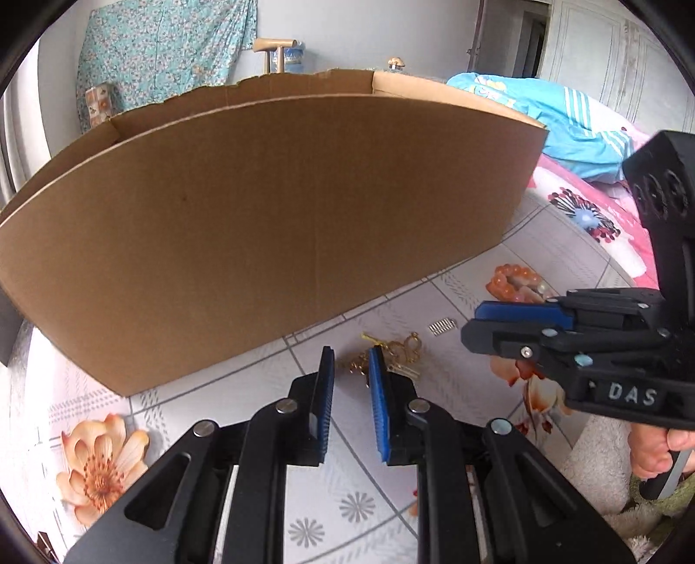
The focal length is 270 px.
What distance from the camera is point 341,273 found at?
0.12 m

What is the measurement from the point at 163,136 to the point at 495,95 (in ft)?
2.48

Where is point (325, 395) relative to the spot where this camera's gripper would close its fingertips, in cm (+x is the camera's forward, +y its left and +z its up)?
(-4.1, 0.8, -0.1)

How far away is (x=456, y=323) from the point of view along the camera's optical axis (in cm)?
15.5

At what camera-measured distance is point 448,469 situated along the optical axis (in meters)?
0.05

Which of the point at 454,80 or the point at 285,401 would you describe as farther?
the point at 454,80

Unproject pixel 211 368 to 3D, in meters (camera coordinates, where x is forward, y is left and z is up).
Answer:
(0.124, 0.072, -0.040)

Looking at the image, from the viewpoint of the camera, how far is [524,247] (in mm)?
210

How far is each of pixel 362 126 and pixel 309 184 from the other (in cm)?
2.5

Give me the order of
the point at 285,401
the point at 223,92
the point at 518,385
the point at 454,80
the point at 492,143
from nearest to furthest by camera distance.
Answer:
the point at 285,401
the point at 492,143
the point at 518,385
the point at 223,92
the point at 454,80

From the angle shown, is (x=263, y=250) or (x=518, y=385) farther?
(x=518, y=385)

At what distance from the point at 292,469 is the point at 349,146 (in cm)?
12.8

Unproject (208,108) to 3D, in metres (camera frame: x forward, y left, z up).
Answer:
(0.188, 0.136, 0.180)

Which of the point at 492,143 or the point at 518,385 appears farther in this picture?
the point at 518,385

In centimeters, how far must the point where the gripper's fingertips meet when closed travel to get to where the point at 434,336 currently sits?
5.4

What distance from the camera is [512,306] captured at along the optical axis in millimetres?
131

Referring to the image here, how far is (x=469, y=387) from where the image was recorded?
12.8cm

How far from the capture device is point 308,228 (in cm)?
9.3

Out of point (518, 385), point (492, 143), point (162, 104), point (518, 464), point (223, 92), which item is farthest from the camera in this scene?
point (223, 92)

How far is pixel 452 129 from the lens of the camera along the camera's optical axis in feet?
0.28

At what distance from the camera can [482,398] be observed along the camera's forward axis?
0.12 meters

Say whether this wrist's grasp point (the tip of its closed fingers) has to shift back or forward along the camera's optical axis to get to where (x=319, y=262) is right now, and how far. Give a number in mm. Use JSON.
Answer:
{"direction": "back", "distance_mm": 21}

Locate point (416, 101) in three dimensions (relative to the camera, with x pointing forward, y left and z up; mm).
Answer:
(70, -23, 64)

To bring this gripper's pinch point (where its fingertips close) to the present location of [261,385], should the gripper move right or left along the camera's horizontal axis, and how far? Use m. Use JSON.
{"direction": "left", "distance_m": 0.042}

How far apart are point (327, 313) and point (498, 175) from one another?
12.9 centimetres

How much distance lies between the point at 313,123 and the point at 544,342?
0.12m

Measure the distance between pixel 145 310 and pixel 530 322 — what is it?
0.550 ft
